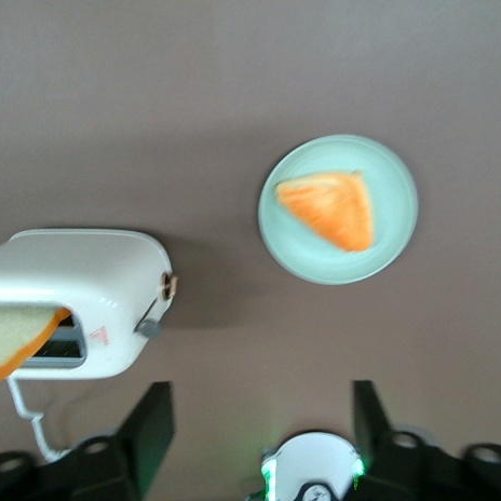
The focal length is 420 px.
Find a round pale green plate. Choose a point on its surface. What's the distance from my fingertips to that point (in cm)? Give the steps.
Where the fingertips would meet: pixel (265, 386), depth ≈ 15.5 cm
Round pale green plate: pixel (310, 257), depth ≈ 57.7 cm
Forward = object depth − fingertip depth = 57.7 − 15.5 = 42.2 cm
Right of the fingertips ≈ 3.5 cm
Down from the fingertips ≈ -3.3 cm
Total distance = √(forward² + right² + down²) = √(42.2² + 3.5² + (-3.3)²) = 42.5 cm
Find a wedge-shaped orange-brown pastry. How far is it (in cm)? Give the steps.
Location: (328, 201)
Edges: (290, 211), (370, 211)
Size in pixels = 370 − 290 = 80 px
Physical size ≈ 10.3 cm
Depth = focal length × physical size / size in pixels = 420 × 10.3 / 80 = 54.1 cm
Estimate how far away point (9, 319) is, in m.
0.443
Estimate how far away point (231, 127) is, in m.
0.519
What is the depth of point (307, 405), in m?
0.685
